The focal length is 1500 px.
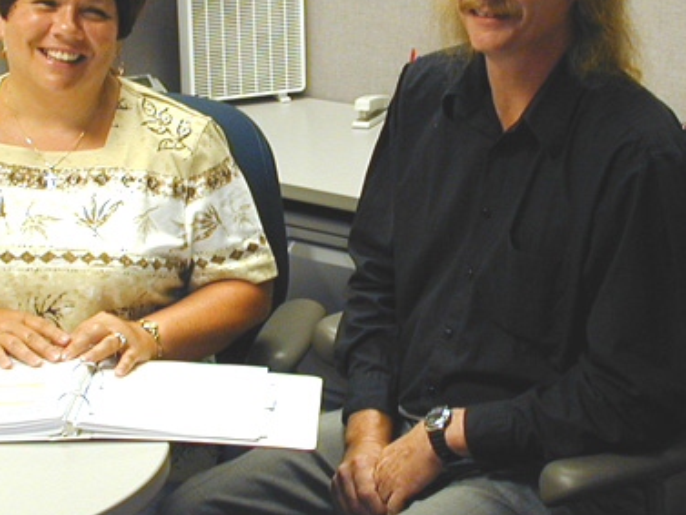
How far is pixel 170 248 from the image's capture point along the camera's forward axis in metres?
1.84

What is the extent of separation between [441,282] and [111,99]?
48 centimetres

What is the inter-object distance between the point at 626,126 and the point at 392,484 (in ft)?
1.59

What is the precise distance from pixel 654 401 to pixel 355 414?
15.5 inches

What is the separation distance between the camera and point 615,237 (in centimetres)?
166

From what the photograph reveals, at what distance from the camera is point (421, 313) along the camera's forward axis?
1.84 metres

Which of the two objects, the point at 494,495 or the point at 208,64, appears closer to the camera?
the point at 494,495

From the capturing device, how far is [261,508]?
177cm

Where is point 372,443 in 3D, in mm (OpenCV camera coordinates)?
(34, 220, 1793)

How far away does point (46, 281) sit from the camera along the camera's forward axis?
5.93 ft

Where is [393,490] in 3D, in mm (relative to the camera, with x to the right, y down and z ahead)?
(58, 265, 1725)

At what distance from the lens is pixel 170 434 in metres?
1.55

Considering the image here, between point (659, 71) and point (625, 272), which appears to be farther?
point (659, 71)

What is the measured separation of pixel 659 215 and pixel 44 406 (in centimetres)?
69

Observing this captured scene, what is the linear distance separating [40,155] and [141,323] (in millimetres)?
255

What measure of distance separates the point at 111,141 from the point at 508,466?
0.63 meters

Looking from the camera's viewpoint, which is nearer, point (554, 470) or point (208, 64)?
point (554, 470)

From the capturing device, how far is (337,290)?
8.04 ft

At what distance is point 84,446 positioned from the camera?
153 centimetres

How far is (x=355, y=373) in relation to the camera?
189cm

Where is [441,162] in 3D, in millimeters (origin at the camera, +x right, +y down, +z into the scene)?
(119, -115, 1827)

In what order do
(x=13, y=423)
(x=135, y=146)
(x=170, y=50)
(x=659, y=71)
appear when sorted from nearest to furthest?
1. (x=13, y=423)
2. (x=135, y=146)
3. (x=659, y=71)
4. (x=170, y=50)

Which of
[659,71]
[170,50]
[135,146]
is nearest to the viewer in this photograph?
[135,146]
